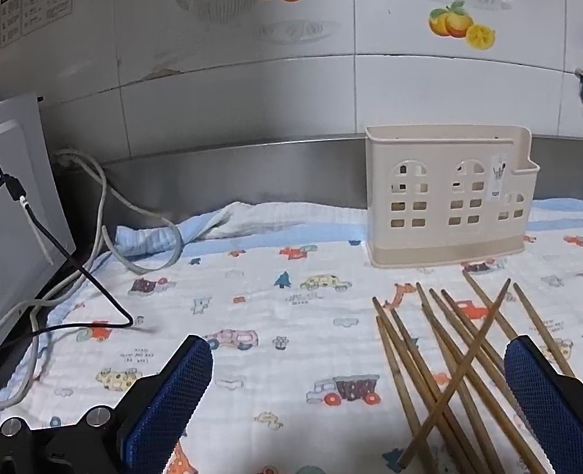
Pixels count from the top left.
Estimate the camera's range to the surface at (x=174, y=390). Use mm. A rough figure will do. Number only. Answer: 87
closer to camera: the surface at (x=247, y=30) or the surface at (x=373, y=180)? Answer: surface at (x=373, y=180)
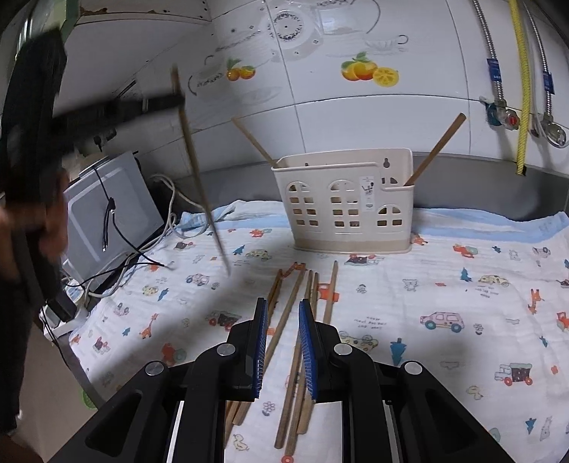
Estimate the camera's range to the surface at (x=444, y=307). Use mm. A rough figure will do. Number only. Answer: 221
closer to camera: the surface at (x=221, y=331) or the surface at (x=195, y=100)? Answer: surface at (x=221, y=331)
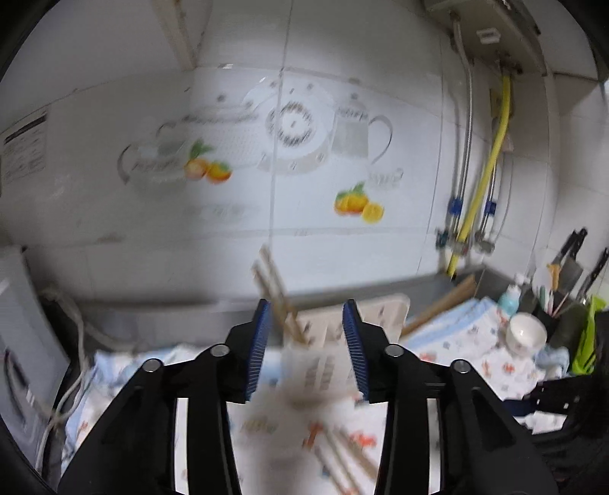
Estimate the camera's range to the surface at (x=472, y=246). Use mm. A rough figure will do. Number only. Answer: 502
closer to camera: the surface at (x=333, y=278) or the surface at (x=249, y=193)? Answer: surface at (x=249, y=193)
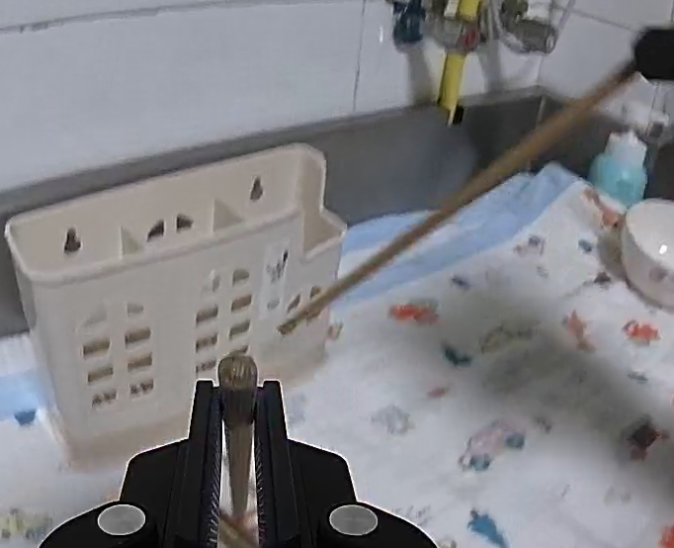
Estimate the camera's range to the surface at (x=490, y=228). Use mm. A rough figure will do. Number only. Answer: 621
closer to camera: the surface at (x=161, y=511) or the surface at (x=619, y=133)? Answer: surface at (x=161, y=511)
